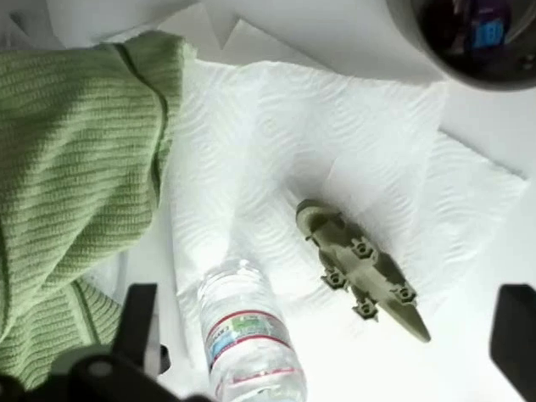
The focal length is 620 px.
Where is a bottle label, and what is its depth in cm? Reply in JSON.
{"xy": [247, 325], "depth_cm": 42.3}
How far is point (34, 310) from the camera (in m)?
0.29
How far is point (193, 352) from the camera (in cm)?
57.1
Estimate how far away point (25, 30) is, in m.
0.36
